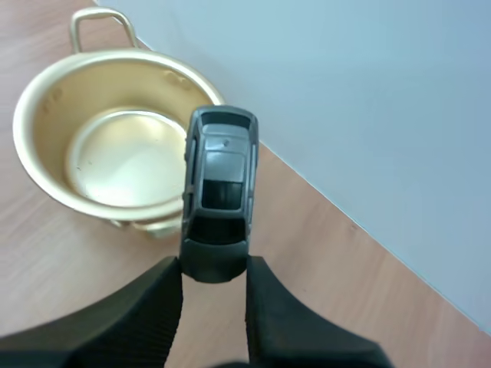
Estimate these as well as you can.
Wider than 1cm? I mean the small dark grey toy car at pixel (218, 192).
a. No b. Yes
b

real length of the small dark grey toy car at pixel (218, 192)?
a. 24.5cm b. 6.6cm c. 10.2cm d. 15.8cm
b

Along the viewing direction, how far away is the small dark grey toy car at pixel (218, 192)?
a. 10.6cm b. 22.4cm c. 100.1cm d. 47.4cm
a

